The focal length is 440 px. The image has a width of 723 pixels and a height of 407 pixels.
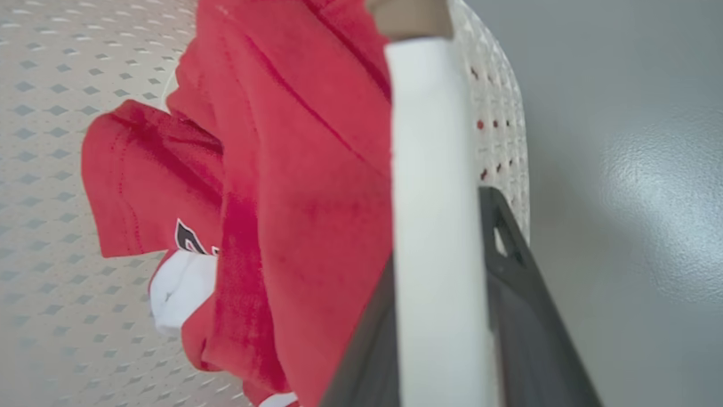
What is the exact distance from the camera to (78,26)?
225 mm

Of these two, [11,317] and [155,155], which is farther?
[11,317]

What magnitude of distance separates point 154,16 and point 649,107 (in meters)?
0.280

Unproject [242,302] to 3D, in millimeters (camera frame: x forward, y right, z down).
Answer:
(168, -41, 35)

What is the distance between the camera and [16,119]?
237 millimetres

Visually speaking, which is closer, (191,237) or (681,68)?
(191,237)

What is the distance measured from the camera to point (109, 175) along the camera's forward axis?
0.209 metres

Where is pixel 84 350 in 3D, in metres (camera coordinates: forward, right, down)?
(0.260, -0.143, 0.076)

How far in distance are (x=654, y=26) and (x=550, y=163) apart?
10.7 centimetres

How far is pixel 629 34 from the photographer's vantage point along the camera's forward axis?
9.56 inches

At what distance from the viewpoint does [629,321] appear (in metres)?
0.254

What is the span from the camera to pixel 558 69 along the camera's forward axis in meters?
0.268

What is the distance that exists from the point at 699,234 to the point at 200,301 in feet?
0.879

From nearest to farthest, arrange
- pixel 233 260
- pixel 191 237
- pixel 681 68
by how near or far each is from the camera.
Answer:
pixel 233 260 → pixel 191 237 → pixel 681 68

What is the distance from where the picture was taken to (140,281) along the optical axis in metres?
0.266

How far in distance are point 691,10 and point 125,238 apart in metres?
0.331

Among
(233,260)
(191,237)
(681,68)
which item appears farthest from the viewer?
(681,68)

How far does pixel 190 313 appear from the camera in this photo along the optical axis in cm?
20.7

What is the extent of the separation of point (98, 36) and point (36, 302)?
0.141 meters

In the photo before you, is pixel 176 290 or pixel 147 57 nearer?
pixel 176 290

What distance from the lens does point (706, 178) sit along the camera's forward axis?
0.225 metres

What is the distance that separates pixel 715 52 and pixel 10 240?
1.309 feet

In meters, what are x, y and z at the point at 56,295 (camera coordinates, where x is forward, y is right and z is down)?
(0.261, -0.159, 0.047)
